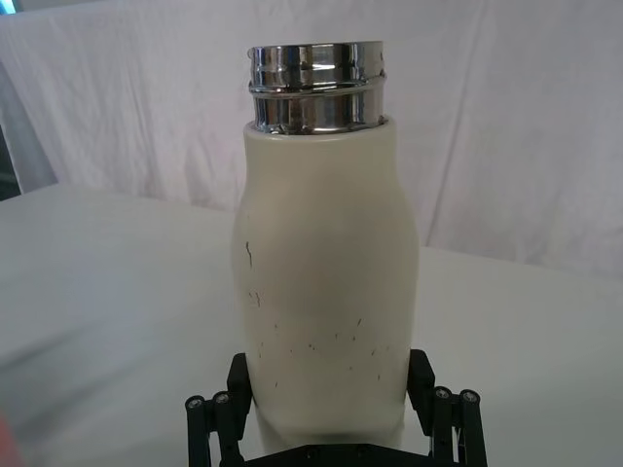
(1) Which is closer: point (347, 106), point (117, 207)?
Solution: Point (347, 106) is closer to the camera.
(2) Of the thermos @ (326, 273) and point (578, 231), which lies nearer to the camera?
Solution: The thermos @ (326, 273) is closer to the camera.
(3) Which one is closer up, point (178, 36) or point (117, 167)?
Solution: Closer: point (178, 36)
(4) Depth to point (31, 40), please.
Solution: About 706 millimetres from the camera.
(5) Kindly provide the distance between point (578, 231) and the thermos @ (326, 273).
Solution: Close to 436 millimetres.
(6) Work out how far point (230, 48) is from the camera's viewpoint.
Solution: The camera is 537 millimetres from point (230, 48).
(7) How far apart are point (347, 106) and point (230, 48) in real space, point to point?
Solution: Somewhere around 504 millimetres.
